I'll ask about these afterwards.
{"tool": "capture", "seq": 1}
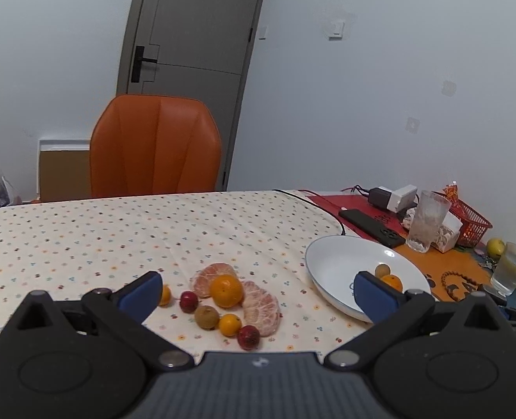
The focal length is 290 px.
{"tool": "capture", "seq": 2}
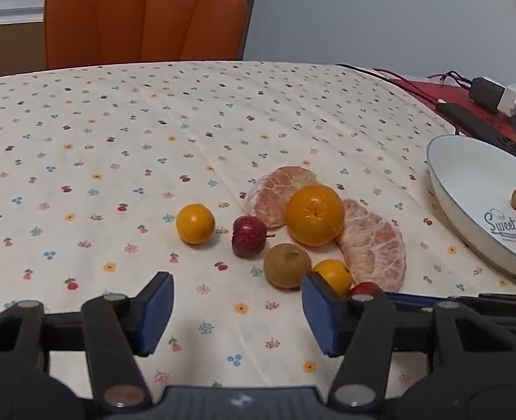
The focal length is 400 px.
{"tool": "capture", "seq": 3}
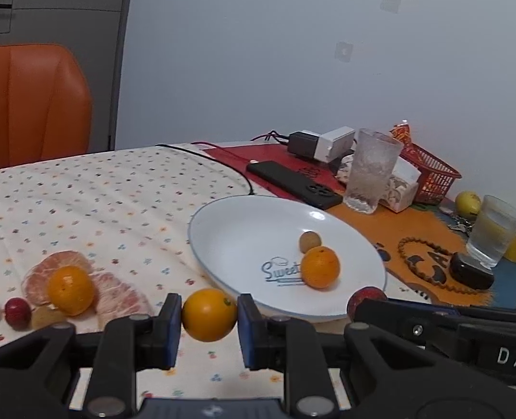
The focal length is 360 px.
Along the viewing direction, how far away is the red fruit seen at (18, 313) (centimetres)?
21.3 cm
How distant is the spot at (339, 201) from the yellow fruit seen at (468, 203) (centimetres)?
32.0 cm
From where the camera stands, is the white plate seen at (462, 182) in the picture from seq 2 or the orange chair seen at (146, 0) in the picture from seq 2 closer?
the white plate
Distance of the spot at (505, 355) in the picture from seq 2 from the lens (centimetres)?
6.4 cm
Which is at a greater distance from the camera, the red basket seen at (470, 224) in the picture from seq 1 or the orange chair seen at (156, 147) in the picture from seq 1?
the orange chair
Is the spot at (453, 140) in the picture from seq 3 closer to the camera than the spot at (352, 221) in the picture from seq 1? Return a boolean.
false
